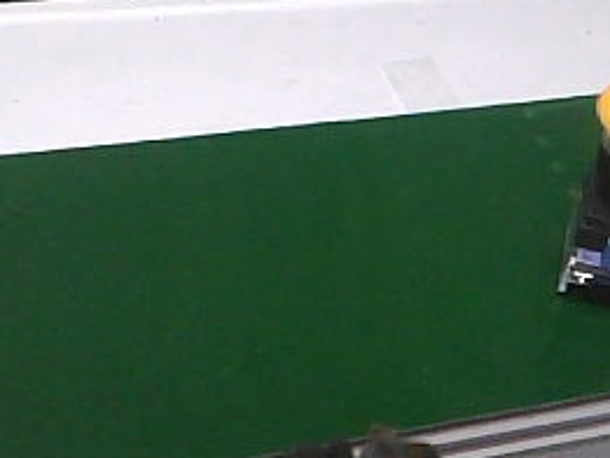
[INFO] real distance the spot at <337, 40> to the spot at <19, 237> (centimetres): 26.4
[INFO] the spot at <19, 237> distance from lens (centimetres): 39.6
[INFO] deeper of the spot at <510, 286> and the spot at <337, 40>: spot at <337, 40>
